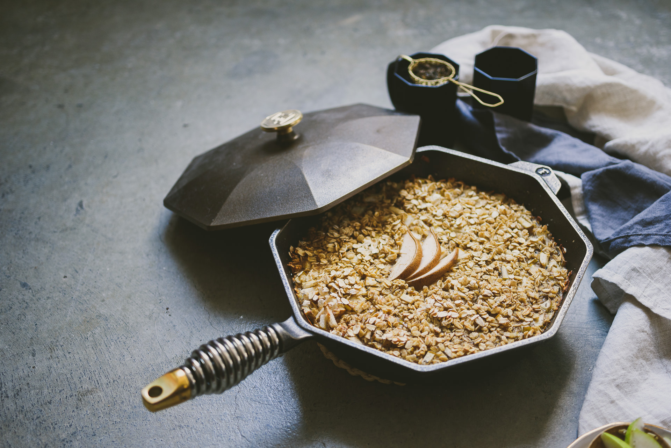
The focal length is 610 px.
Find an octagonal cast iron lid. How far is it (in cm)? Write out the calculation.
Pixel: (294, 168)
Edge pixels: (167, 207), (419, 128)
Apparent size = sqrt((419 - 167)^2 + (207 - 128)^2) = 264 px
True size: about 26.7 cm
Distance from the camera = focal length * true size / apparent size = 610 * 26.7 / 264 = 61.7 cm
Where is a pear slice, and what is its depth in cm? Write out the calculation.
Pixel: (435, 271)
Edge pixels: (414, 286), (458, 253)
Apparent size = sqrt((458 - 414)^2 + (286 - 253)^2) = 55 px
True size: about 5.1 cm
Distance from the camera = focal length * true size / apparent size = 610 * 5.1 / 55 = 56.6 cm
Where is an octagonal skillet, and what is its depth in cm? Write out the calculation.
Pixel: (293, 331)
Edge pixels: (145, 404), (558, 203)
Apparent size = sqrt((558 - 145)^2 + (404 - 203)^2) = 459 px
True size: about 37.5 cm
Distance from the camera = focal length * true size / apparent size = 610 * 37.5 / 459 = 49.8 cm
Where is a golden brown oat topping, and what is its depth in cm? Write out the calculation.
Pixel: (447, 306)
Edge pixels: (290, 265), (568, 275)
Apparent size = sqrt((568 - 290)^2 + (275 - 265)^2) = 278 px
True size: about 26.0 cm
Distance from the camera = focal length * true size / apparent size = 610 * 26.0 / 278 = 57.1 cm
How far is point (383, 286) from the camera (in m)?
0.566
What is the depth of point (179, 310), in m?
0.627
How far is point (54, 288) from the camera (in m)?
0.658
